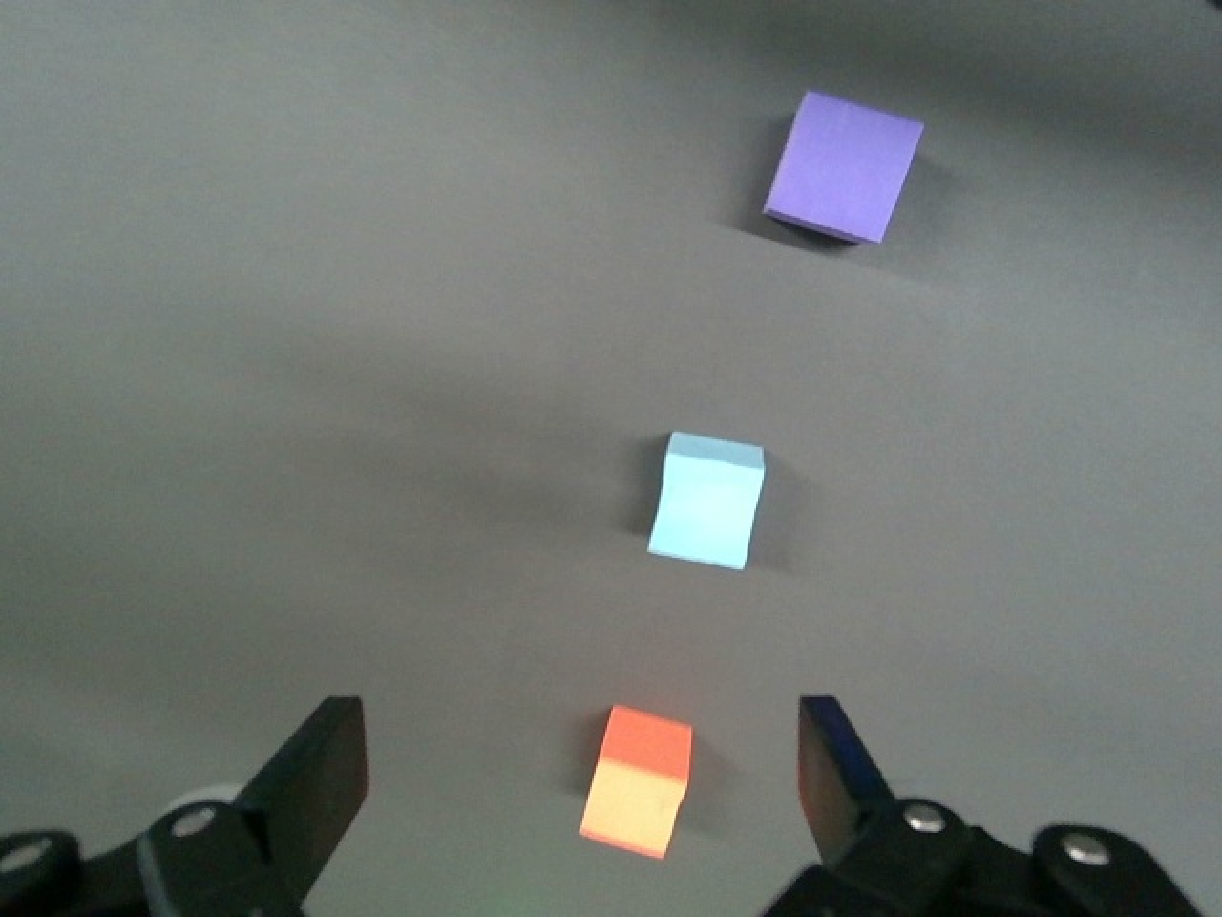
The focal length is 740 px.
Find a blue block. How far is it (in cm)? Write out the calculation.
Location: (709, 501)
Opposite edges: (659, 491), (756, 510)
Apparent size = √((756 − 659)² + (510 − 491)²) = 99 px
Real size ≈ 5.8 cm
Depth = focal length × real size ÷ apparent size = 740 × 5.8 ÷ 99 = 43.4 cm
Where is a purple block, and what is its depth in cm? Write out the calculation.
Location: (846, 167)
Opposite edges: (821, 232), (864, 106)
Apparent size = √((864 − 821)² + (232 − 106)²) = 133 px
Real size ≈ 6.5 cm
Depth = focal length × real size ÷ apparent size = 740 × 6.5 ÷ 133 = 36.2 cm
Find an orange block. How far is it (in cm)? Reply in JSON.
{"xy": [638, 780], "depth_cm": 48.2}
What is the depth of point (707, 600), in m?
0.511
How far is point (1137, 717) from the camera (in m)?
0.490
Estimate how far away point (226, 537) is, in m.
0.548
